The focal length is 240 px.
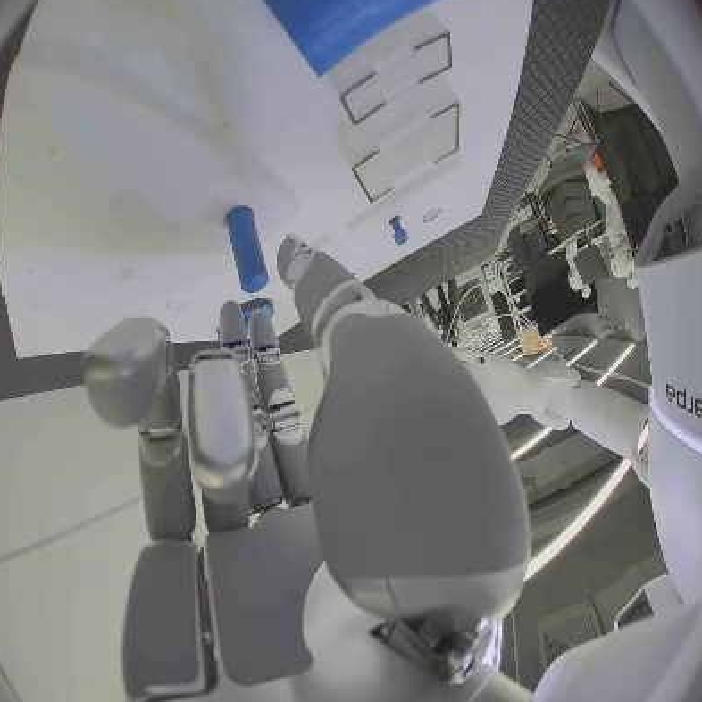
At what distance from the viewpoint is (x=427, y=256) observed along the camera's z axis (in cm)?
38.0

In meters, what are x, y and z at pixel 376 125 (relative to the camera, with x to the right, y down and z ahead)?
(0.015, -0.098, 0.110)

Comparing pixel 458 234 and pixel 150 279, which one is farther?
pixel 458 234

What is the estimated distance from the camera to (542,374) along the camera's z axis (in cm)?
40.2

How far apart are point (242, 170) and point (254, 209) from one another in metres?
0.029

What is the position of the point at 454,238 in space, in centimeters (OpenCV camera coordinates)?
(16.7, -14.3, 35.3)

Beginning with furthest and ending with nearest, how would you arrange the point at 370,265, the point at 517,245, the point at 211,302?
the point at 517,245, the point at 370,265, the point at 211,302

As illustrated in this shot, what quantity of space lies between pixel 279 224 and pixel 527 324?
3.540 metres

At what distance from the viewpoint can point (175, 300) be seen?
0.581 feet

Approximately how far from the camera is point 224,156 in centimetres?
9.3

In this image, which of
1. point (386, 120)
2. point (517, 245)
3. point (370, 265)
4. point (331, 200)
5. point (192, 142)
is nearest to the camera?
point (192, 142)

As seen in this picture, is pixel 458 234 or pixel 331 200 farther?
pixel 458 234

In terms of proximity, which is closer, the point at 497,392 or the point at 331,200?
the point at 331,200

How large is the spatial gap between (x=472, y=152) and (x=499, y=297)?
3331mm

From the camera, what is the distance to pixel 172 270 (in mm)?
140

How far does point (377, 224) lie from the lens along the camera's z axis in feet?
0.713

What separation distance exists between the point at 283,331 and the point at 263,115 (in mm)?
356

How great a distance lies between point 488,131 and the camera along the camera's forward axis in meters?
0.148

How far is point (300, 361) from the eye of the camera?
1.168 m

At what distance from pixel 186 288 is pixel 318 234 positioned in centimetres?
11.8

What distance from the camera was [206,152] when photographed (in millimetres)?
86

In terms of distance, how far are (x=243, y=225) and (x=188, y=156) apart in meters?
0.046

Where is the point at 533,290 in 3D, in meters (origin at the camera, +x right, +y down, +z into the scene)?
(1.888, -0.507, 2.083)
